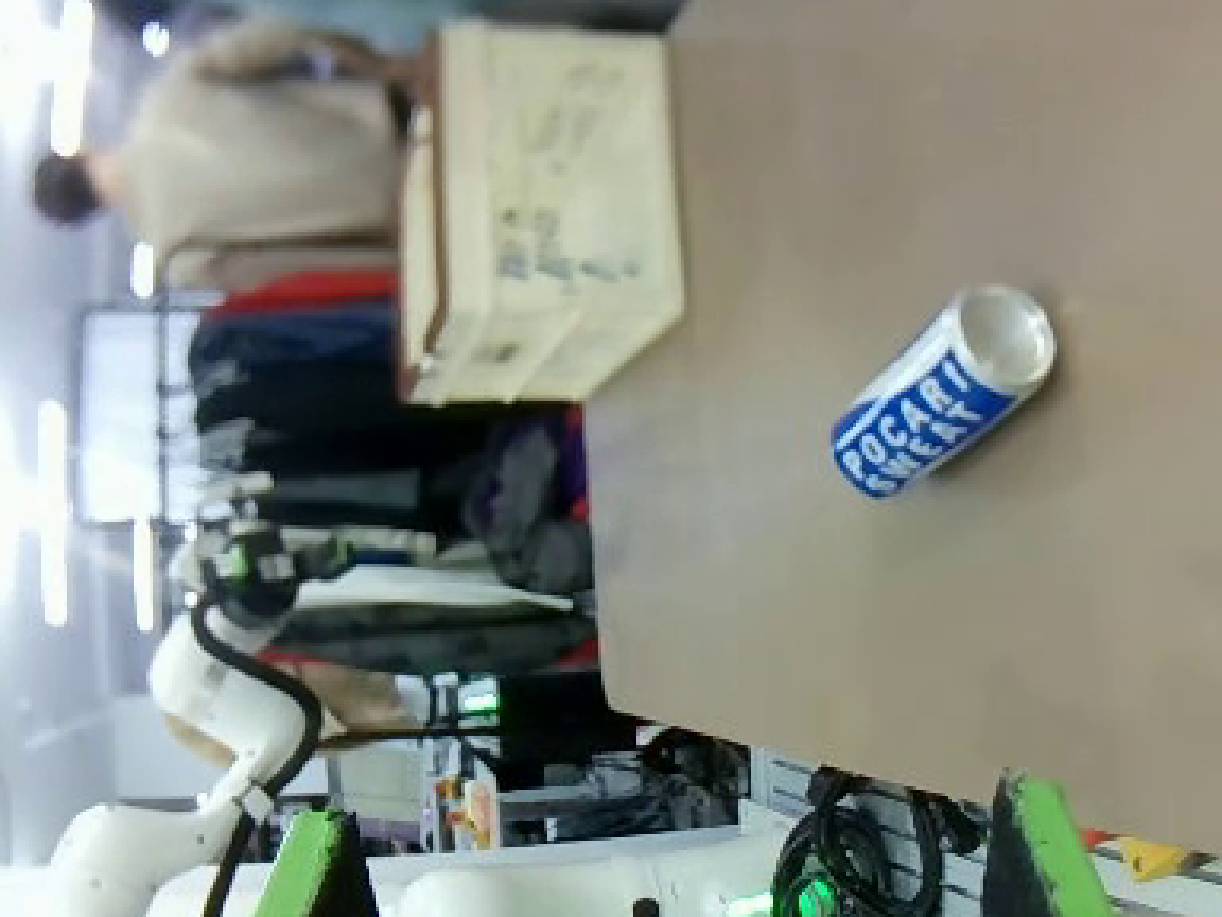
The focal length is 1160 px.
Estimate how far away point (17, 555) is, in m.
3.874
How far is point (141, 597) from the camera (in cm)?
452.8
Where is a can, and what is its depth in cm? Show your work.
Pixel: (978, 358)
Endpoints: (904, 354), (985, 435)
Size in pixels = sqrt((985 - 904)^2 + (435 - 354)^2) = 115 px
Physical size: about 5.1 cm
Depth = focal length * physical size / size in pixels = 1160 * 5.1 / 115 = 51.4 cm
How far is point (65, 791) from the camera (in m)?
3.923
